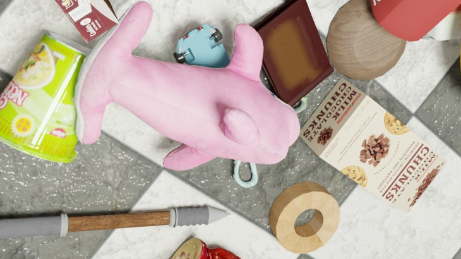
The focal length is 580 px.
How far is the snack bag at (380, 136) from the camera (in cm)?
77.6
